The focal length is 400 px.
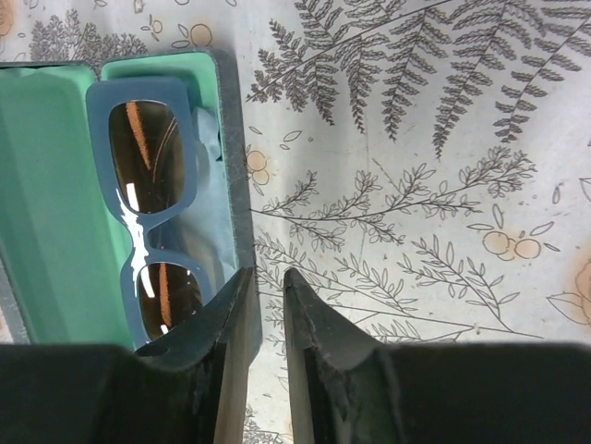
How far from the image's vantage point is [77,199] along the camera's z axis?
0.187m

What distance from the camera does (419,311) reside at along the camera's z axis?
0.179 metres

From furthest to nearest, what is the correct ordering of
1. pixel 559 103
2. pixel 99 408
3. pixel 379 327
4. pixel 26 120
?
pixel 379 327
pixel 26 120
pixel 559 103
pixel 99 408

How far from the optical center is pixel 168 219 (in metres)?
0.183

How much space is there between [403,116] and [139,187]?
0.115 m

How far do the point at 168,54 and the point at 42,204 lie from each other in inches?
3.46

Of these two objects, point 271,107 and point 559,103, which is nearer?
point 559,103

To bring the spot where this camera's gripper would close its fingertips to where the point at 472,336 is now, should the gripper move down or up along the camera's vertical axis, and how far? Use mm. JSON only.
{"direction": "down", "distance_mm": 29}

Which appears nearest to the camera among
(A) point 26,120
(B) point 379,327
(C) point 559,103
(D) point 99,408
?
(D) point 99,408

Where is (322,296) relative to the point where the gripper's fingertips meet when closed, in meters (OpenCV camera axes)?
(0.024, 0.016, 0.048)

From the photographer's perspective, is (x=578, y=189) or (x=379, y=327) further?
(x=379, y=327)

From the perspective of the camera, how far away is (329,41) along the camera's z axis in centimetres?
15.5

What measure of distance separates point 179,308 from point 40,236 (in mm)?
72

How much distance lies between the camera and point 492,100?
0.141 m

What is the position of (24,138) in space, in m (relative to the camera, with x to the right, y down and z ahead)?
(-0.112, -0.035, 0.157)

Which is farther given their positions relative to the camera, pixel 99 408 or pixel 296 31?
pixel 296 31

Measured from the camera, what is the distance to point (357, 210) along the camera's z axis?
0.174 meters

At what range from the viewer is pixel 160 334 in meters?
0.202

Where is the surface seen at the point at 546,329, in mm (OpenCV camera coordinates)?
(98, 42, 161)

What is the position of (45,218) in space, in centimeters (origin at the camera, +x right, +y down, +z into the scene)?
(-11.2, -0.1, 17.1)

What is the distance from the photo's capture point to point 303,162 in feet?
0.579

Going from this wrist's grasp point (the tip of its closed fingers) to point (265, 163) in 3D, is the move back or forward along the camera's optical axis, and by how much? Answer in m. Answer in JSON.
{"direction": "forward", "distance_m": 0.035}

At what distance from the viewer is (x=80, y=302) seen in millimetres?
195

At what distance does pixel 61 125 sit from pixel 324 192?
122mm

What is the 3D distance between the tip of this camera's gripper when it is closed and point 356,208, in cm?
5.1

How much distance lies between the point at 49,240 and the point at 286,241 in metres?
0.109

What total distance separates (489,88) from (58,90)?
174 mm
